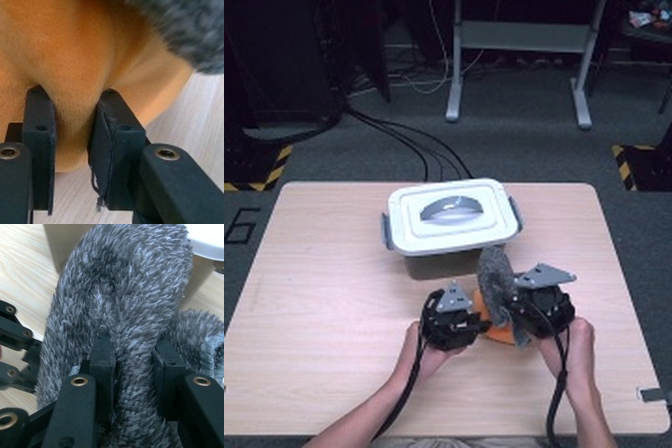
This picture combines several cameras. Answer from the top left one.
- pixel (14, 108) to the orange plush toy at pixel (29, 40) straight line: 2.9 cm
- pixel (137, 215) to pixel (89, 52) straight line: 4.8 cm
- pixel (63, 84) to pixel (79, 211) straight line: 8.5 cm
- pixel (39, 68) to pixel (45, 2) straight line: 2.0 cm
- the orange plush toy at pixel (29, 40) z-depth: 8.3 cm
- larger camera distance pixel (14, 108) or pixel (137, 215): pixel (14, 108)
